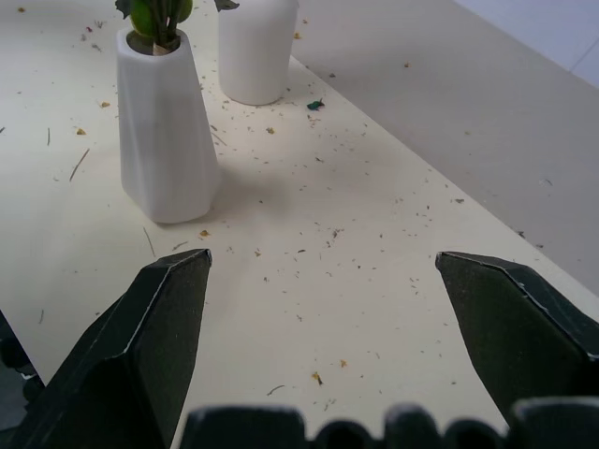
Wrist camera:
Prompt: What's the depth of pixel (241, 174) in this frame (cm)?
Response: 35.8 centimetres.

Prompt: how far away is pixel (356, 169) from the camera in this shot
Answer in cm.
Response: 39.4 centimetres.

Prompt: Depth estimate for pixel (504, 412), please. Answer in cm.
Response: 7.5 centimetres.

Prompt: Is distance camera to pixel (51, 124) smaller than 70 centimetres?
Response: Yes.

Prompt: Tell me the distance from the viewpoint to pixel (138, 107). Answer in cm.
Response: 22.4 centimetres.

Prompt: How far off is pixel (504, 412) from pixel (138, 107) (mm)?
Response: 231 millimetres.

